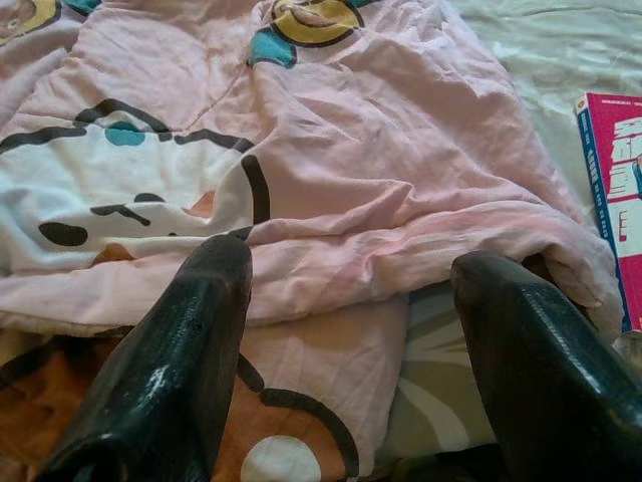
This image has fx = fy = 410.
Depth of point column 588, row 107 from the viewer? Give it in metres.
0.335 metres.

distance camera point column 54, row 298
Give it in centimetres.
19.8 centimetres.

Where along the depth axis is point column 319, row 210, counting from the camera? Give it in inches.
9.7 inches.

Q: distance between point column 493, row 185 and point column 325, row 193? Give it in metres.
0.107 metres.

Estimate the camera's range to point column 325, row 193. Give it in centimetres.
24.8 centimetres.

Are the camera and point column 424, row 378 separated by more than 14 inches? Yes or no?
No.

